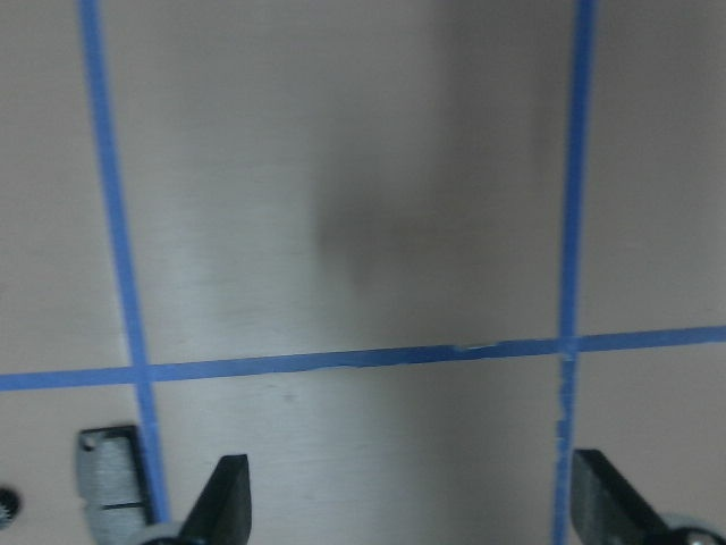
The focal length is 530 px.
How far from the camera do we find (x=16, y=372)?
29.4 cm

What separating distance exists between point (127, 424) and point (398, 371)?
0.159 meters

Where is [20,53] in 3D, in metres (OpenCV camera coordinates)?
(-0.170, -0.108, 0.257)

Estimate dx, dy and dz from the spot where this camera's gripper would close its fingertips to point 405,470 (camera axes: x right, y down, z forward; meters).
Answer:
(0.011, 0.060, 0.155)

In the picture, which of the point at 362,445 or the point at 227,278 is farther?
the point at 362,445

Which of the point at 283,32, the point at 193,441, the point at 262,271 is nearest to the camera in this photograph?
the point at 283,32

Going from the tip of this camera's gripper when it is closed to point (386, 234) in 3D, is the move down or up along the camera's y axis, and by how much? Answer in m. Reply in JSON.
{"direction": "up", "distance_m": 0.079}

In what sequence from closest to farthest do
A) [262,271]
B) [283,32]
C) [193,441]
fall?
[283,32]
[262,271]
[193,441]

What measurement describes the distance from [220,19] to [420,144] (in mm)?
115

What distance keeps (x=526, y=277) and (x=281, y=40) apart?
0.178 m

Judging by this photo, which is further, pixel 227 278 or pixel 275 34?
pixel 227 278

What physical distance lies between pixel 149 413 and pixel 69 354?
54 mm

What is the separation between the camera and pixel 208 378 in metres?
0.298

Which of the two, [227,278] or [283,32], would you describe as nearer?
[283,32]

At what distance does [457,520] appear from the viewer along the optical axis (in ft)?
1.062

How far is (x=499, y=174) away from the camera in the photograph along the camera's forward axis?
0.277m

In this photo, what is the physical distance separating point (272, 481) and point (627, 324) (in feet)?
0.740

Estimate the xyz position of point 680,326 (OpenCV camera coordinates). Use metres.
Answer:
(0.179, 0.029, 0.299)

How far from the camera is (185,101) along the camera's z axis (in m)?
0.264

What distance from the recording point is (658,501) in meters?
0.325

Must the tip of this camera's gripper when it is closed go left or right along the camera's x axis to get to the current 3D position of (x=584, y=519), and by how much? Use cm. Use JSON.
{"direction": "right", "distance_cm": 4.4}

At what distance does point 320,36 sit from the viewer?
0.851 feet

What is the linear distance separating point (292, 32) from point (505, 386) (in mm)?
222

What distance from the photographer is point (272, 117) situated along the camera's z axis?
26.7cm

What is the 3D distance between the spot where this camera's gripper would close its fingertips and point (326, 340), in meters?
0.140

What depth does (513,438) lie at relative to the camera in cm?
31.2

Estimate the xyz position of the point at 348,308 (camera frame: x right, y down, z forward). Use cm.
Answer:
(-0.9, 1.9, 29.1)
